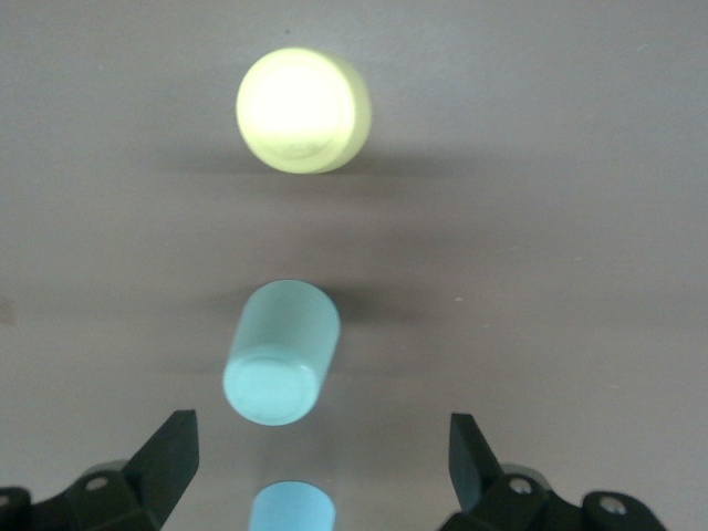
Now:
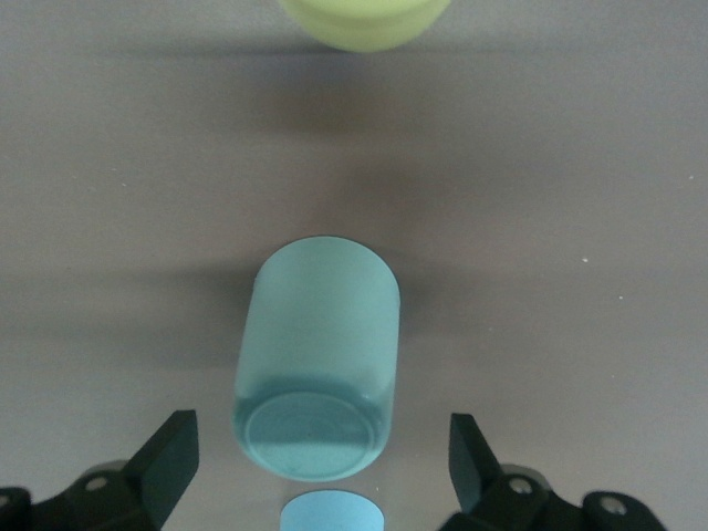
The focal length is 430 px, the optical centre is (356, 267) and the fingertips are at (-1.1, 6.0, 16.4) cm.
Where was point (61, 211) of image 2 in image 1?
[121, 259]
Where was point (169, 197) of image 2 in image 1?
[193, 252]
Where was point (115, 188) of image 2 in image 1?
[158, 246]
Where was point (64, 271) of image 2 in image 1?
[115, 298]
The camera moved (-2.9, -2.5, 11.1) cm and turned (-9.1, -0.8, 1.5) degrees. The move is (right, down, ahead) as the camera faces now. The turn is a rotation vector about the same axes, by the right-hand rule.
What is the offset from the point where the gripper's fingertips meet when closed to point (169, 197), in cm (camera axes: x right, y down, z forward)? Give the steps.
Same point in image 1: (193, 252)
Lens distortion: small
Without the rotation = (193, 252) rotated by (9.1, 0.8, -1.5) degrees = (196, 187)
Disparity in x = 196 - 169 = 27 px
Pixels from centre = 196 - 356 = -160 px
Depth = (focal length × move right - pixels from centre × move ahead) / disparity = (430 × (-2.9) - (-160) × 11.1) / 27 = (-1247 - (-1776)) / 27 = 529 / 27 = 19.6 cm
Right of the camera = (x - centre x) × depth / focal length = (169 - 356) × 19.6 / 430 = -8.5 cm
Down from the camera = (y - centre y) × depth / focal length = (197 - 267) × 19.6 / 430 = -3.2 cm
From the fingertips = (right, down, depth) - fingertips = (-8.5, -3.2, 19.6) - (-1.1, 6.0, 16.4) = (-7.4, -9.2, 3.2) cm
Between the fingers? no
